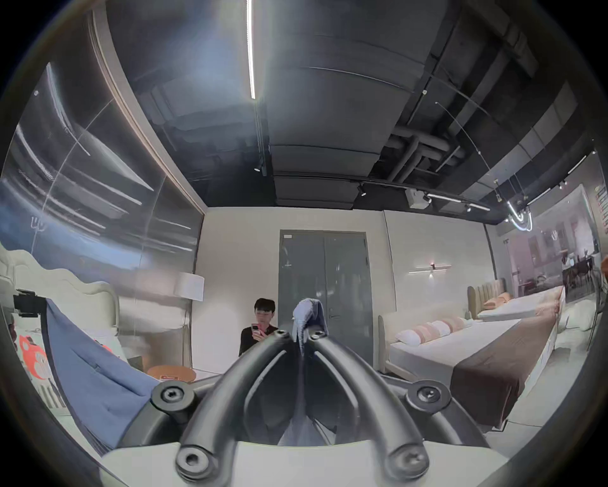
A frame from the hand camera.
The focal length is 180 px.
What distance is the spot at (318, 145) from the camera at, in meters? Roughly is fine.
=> Around 1.80 meters.
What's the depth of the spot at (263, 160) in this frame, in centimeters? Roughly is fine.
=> Around 183 centimeters.
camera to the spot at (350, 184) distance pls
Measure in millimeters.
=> Around 2458 millimeters.
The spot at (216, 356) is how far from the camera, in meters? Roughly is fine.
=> Around 2.09 meters.
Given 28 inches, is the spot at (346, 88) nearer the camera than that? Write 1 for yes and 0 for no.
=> 0
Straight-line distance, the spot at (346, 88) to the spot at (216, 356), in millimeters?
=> Around 3510 millimeters.
